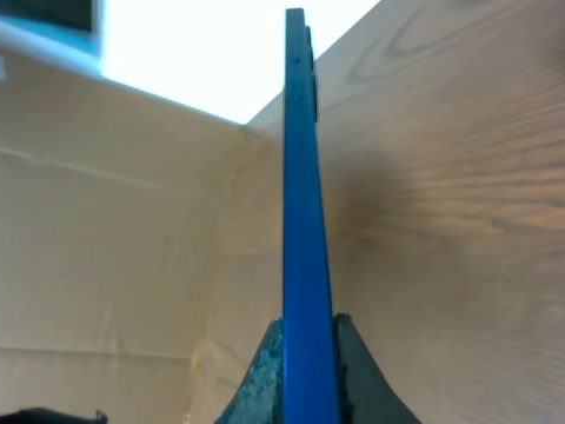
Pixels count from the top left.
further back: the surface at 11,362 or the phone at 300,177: surface at 11,362
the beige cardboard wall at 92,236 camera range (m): 0.820
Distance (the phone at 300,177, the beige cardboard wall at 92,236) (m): 0.839
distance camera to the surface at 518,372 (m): 0.245
